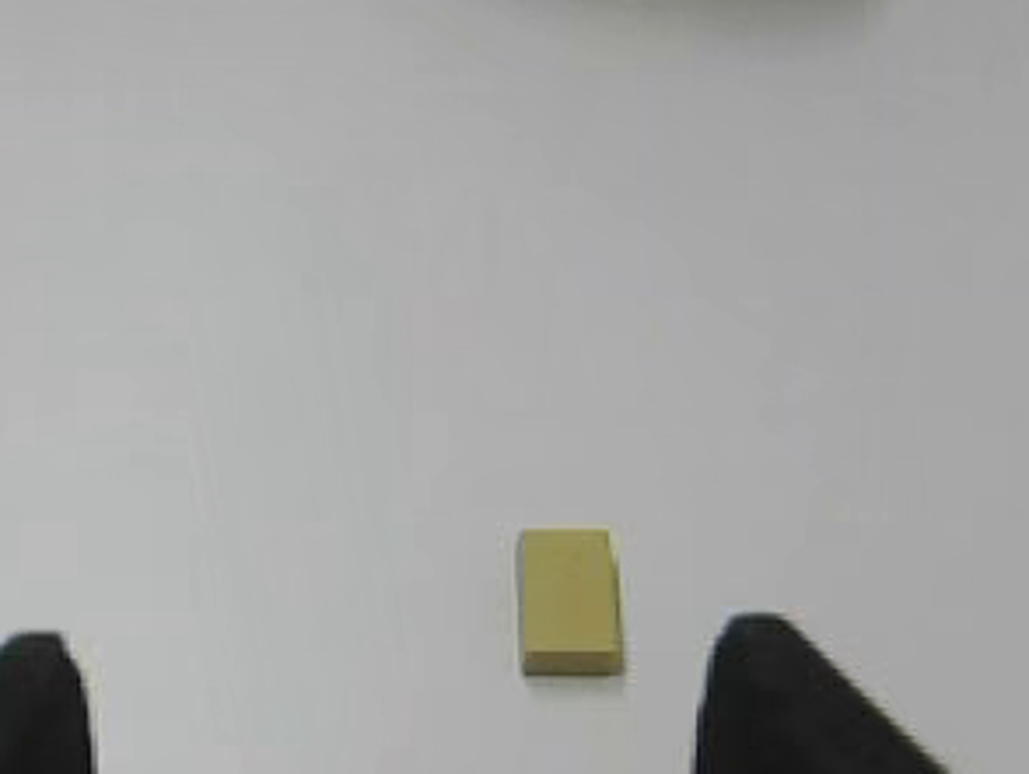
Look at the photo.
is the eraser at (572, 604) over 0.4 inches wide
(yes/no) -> Yes.
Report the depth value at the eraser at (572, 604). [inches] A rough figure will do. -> 15 inches.
